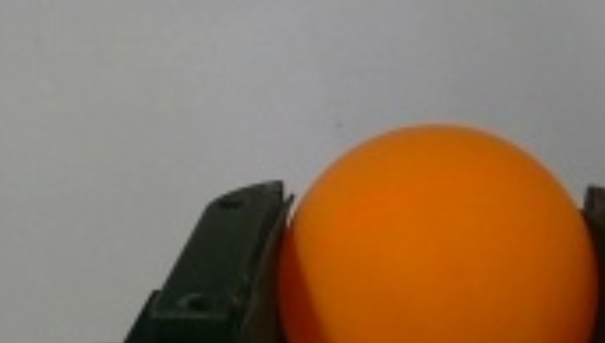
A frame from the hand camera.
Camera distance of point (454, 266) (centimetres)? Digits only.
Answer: 7
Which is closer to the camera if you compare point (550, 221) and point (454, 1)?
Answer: point (550, 221)
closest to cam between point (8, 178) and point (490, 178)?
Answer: point (490, 178)
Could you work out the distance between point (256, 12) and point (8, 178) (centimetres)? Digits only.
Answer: 10
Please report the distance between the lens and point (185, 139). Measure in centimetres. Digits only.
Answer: 25
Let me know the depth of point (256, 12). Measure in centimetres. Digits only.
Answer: 27
